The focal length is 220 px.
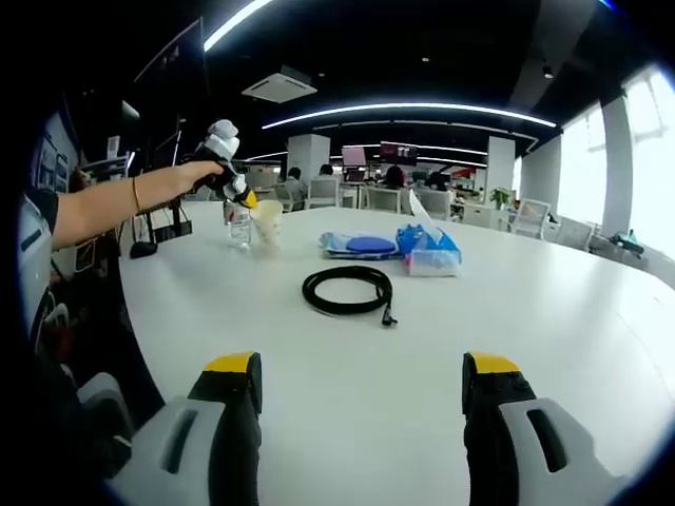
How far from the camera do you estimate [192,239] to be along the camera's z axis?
0.563m

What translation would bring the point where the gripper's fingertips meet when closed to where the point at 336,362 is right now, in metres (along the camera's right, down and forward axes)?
(-0.028, 0.042, 0.063)

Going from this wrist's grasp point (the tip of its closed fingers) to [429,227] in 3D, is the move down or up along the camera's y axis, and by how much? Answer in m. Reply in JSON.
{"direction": "up", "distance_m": 0.109}

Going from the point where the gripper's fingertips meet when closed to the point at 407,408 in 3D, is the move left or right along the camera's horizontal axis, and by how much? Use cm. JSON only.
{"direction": "right", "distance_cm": 2.9}

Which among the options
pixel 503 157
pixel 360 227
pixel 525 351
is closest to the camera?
pixel 525 351

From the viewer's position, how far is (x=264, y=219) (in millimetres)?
424

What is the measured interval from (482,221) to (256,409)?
11.516 feet

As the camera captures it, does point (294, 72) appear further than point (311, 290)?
Yes

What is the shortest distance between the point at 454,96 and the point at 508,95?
1.155 metres

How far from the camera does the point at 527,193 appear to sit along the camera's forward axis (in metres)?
4.220

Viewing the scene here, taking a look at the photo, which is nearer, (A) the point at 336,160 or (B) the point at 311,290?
(B) the point at 311,290

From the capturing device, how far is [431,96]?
335.1 cm

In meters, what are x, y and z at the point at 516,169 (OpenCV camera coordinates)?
(4.359, -2.384, 4.514)

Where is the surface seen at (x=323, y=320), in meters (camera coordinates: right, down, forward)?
(-0.037, 0.074, 0.252)

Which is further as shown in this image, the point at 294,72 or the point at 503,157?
the point at 503,157

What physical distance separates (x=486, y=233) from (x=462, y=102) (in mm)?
4011

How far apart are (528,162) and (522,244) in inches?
224.68

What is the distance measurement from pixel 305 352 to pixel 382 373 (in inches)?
2.99

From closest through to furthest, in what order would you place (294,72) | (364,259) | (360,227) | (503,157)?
(364,259) < (360,227) < (294,72) < (503,157)

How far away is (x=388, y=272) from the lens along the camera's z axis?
398 millimetres

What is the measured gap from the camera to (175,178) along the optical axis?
0.250 meters

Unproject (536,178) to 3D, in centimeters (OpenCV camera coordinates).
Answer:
(442.6, -192.2, 384.1)

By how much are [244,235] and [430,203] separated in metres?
2.703

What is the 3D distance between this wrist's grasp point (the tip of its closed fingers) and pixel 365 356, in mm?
81

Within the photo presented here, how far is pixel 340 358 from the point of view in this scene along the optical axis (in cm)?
19.4

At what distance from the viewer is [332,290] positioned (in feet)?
1.059

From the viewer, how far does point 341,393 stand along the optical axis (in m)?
0.155
